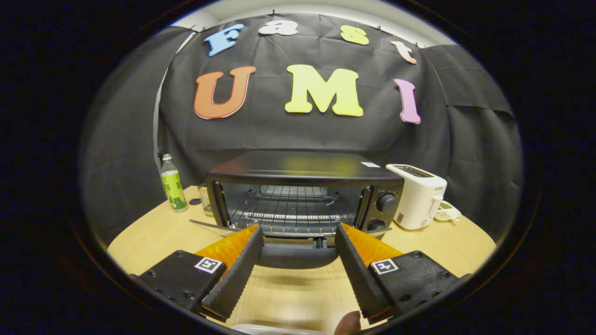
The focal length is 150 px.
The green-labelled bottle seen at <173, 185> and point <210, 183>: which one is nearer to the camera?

point <210, 183>

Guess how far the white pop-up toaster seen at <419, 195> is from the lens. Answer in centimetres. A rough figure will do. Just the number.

27

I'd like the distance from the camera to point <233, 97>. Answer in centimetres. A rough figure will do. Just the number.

54

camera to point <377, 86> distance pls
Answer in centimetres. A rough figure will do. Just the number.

57

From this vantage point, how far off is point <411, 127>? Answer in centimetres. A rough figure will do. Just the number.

61

